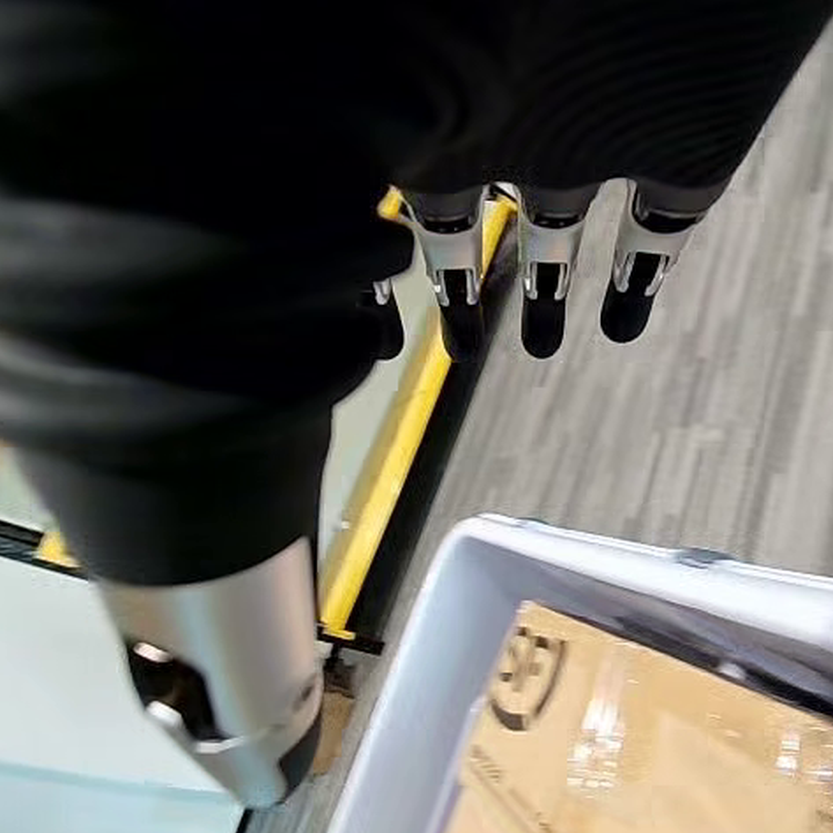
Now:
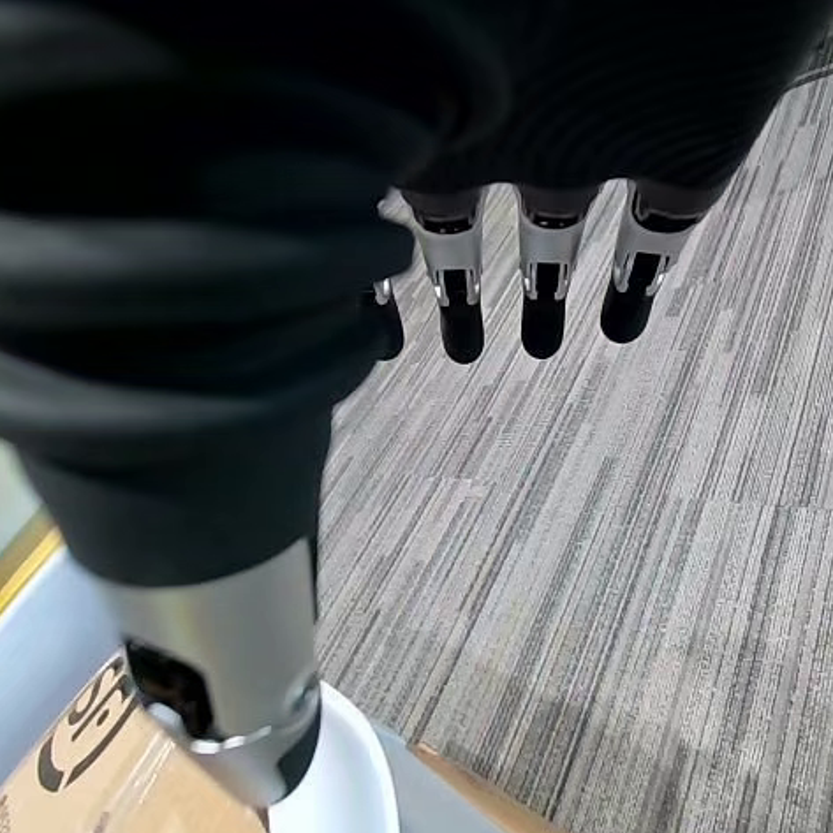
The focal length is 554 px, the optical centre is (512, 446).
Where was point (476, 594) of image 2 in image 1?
[744, 534]
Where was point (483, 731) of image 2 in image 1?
hidden
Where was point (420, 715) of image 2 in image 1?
hidden
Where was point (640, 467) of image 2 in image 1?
out of view
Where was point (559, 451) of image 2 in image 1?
[797, 370]
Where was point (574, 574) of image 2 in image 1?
out of view
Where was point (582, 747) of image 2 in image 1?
out of view
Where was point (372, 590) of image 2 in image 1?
hidden
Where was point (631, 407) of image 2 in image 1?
out of view
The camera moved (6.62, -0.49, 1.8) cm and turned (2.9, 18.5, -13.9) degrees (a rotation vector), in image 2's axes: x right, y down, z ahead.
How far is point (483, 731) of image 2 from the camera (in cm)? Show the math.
Same point in image 1: hidden, so can't triangulate
Estimated depth ~ 60.3 cm
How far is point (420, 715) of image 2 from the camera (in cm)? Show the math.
Same point in image 1: hidden, so can't triangulate
Estimated depth ~ 66.3 cm
